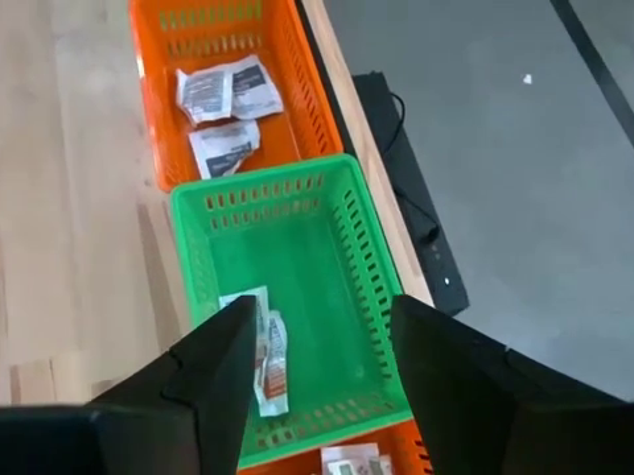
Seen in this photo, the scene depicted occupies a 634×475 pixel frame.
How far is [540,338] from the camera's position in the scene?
3.980ft

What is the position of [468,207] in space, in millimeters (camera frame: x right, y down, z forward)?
(451, -89, 1314)

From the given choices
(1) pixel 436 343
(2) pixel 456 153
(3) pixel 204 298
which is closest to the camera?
(1) pixel 436 343

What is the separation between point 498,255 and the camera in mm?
1278

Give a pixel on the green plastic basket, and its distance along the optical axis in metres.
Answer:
(301, 290), 0.288 metres

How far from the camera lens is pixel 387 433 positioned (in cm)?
25.1

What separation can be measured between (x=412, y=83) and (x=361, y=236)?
4.301 feet

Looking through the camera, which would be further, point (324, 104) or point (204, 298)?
point (324, 104)

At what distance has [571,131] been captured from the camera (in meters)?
1.470

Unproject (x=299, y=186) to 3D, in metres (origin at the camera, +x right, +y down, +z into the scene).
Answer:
(-0.012, -0.032, 0.272)

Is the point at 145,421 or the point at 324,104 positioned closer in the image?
the point at 145,421

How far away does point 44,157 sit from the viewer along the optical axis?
296 millimetres

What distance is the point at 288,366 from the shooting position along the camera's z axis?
10.62 inches

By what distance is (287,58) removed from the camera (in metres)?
0.318

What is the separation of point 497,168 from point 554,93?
398 mm

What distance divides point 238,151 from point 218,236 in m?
0.066

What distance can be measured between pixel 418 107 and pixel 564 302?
73.1cm

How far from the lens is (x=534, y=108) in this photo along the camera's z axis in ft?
4.853
